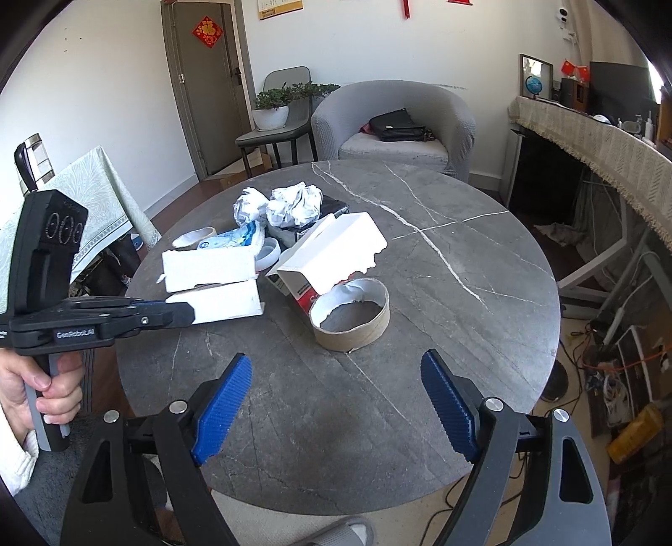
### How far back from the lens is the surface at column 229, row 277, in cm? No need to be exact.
17 cm or so.

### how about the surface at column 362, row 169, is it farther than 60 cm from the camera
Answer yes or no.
No.

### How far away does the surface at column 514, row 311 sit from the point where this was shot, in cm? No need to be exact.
17 cm.

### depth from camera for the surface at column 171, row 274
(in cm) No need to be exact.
That's 16 cm.

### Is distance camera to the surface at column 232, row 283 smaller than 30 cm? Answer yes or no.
Yes.

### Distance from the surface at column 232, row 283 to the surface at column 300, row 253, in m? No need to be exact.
0.05 m or so.

